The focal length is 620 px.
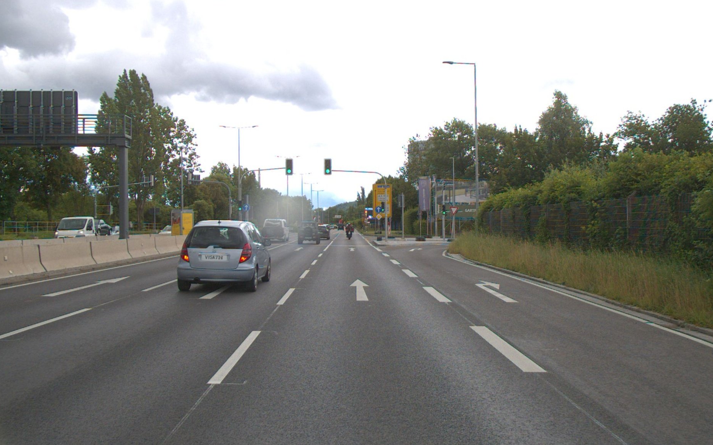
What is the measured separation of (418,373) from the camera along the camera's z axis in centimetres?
646

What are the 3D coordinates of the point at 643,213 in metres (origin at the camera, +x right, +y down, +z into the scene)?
(8.33, -0.25, 17.82)

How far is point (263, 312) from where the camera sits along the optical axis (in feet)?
35.9

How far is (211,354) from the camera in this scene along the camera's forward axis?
289 inches

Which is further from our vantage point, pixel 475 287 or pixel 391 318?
pixel 475 287

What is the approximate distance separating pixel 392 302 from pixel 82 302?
6048mm

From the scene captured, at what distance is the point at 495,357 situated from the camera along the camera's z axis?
736 cm

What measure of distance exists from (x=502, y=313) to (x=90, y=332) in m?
6.76

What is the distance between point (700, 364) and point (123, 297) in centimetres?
1060

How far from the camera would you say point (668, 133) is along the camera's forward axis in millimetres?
76740

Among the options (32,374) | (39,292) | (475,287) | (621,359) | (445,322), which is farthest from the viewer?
(475,287)

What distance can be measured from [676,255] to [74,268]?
1695cm

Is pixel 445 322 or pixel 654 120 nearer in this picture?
pixel 445 322

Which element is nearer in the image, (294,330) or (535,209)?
(294,330)

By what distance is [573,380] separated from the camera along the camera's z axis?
621cm

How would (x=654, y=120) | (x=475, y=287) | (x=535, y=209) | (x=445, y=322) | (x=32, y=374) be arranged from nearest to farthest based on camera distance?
(x=32, y=374) < (x=445, y=322) < (x=475, y=287) < (x=535, y=209) < (x=654, y=120)

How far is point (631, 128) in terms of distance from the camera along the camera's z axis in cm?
7563

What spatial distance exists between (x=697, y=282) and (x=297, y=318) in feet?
24.4

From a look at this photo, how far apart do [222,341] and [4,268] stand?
1010cm

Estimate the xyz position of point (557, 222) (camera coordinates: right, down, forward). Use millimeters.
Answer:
(8008, 1, 24533)

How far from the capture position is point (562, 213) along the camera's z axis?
79.2 ft

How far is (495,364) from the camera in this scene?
6.84 m

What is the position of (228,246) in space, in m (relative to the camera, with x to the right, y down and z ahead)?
(-2.71, 0.48, 13.19)
